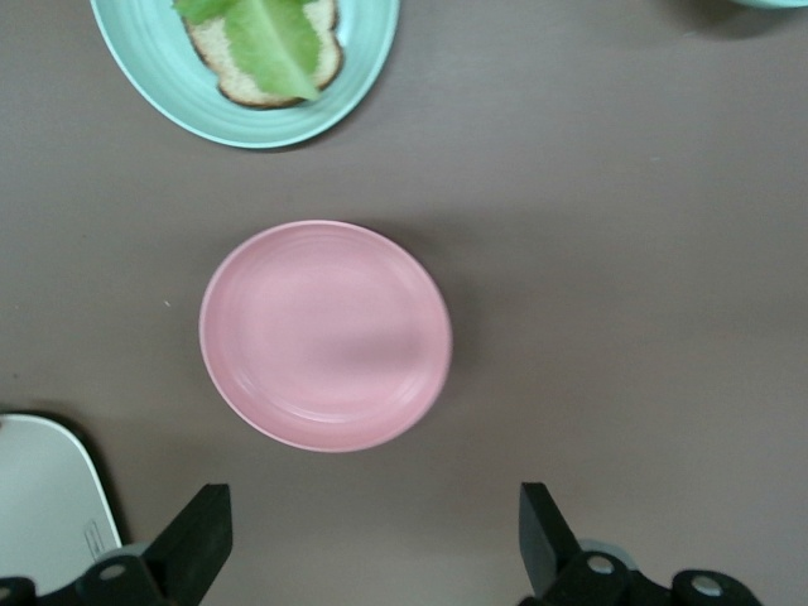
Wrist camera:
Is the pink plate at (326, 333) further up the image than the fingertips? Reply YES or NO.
YES
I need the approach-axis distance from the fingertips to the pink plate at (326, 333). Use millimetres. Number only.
250
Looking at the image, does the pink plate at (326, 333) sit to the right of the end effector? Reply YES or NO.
NO
